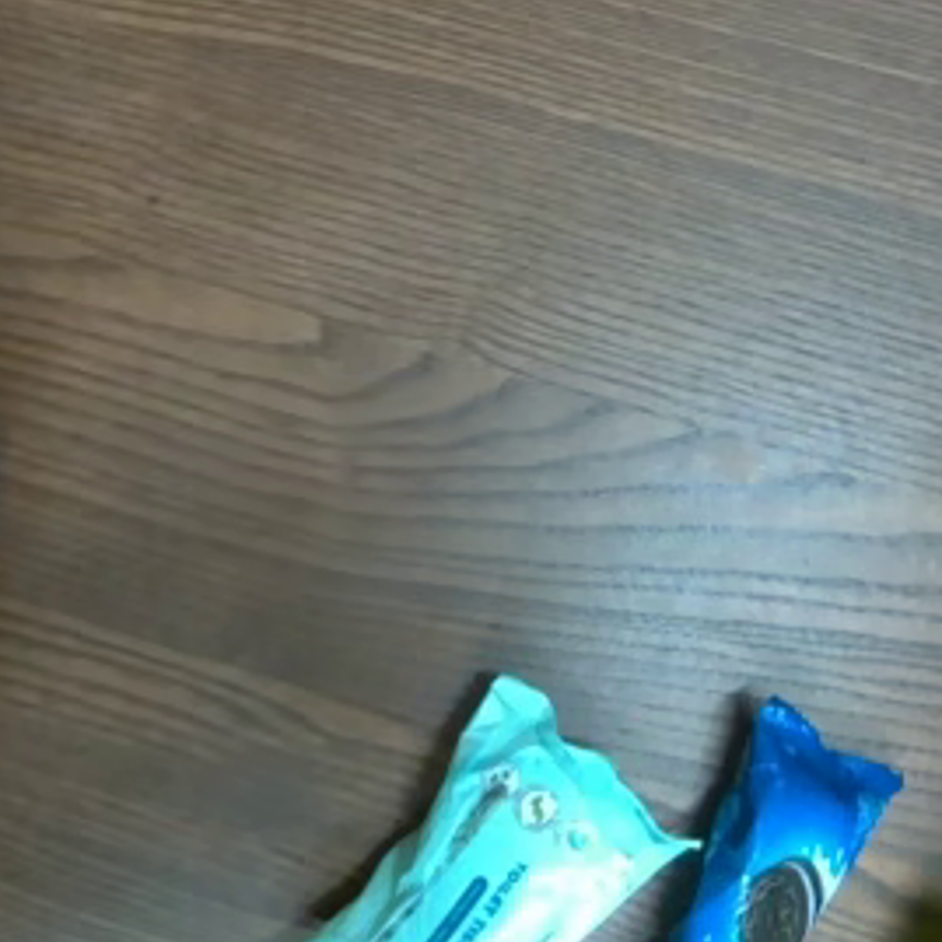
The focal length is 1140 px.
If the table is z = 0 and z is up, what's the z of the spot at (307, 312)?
approx. 0.0 cm
